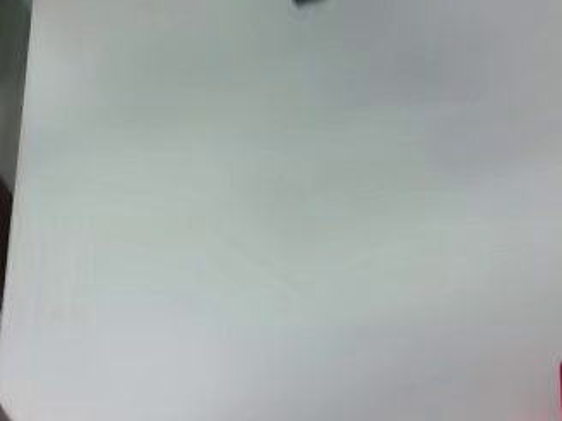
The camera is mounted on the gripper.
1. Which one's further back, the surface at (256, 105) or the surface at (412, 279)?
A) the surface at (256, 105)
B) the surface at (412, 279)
A)
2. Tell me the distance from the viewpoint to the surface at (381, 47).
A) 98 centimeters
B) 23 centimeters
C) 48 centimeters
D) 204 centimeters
C)
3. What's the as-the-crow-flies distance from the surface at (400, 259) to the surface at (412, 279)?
1 centimeter
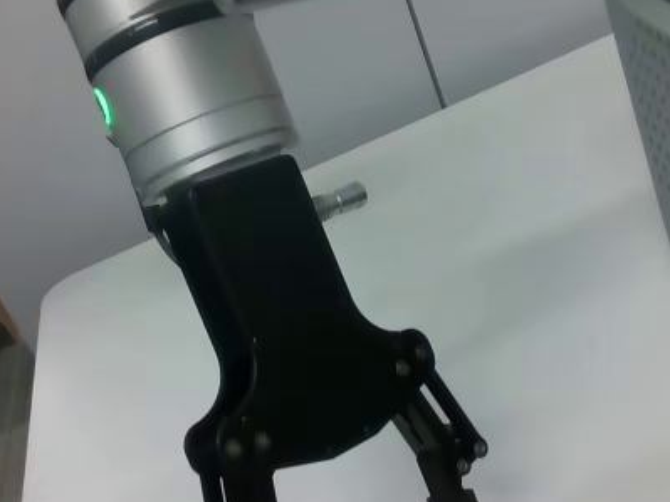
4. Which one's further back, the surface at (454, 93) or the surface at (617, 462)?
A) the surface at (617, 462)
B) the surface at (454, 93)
B)
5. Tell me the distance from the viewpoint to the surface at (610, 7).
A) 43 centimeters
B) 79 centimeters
A)
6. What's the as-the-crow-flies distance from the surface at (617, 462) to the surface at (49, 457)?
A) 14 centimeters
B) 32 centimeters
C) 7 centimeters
B)
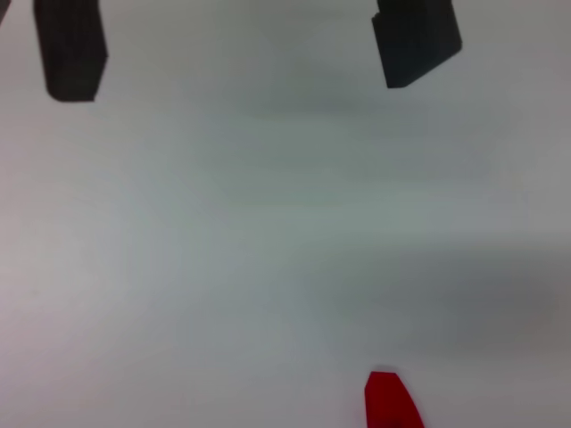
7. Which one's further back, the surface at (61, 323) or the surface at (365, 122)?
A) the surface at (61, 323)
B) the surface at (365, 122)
B)
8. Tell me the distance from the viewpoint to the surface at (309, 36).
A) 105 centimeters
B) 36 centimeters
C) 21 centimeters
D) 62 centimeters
B)
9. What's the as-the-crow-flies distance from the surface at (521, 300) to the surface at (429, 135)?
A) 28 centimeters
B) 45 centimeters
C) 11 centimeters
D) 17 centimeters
C)
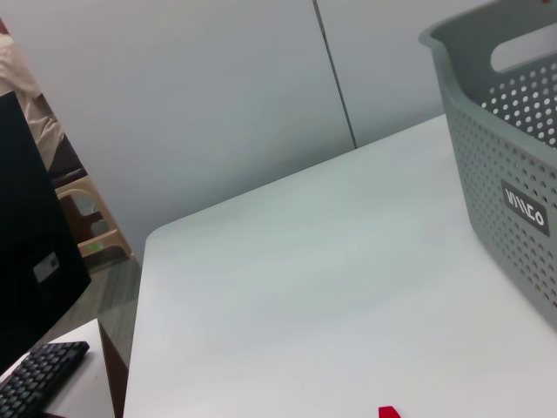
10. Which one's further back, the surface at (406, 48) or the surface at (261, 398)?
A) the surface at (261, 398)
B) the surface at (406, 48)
B)
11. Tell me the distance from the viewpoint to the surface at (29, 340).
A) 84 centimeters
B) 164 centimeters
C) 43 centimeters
A)
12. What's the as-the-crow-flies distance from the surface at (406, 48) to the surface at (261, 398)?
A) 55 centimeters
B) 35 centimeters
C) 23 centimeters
A)
